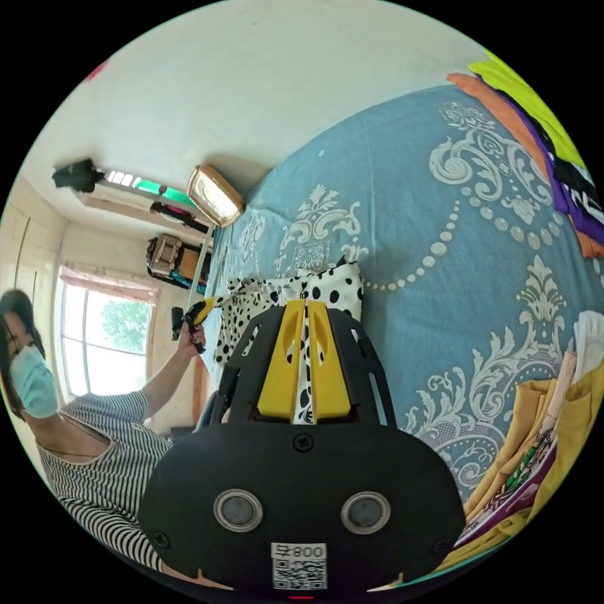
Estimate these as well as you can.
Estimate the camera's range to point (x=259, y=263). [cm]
60.2cm
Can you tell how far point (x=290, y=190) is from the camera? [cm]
53.0cm
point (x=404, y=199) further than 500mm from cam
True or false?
false
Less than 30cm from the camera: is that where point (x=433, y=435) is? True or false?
true
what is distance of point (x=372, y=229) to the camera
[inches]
11.3in
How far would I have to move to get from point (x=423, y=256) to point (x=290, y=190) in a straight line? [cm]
50.5cm
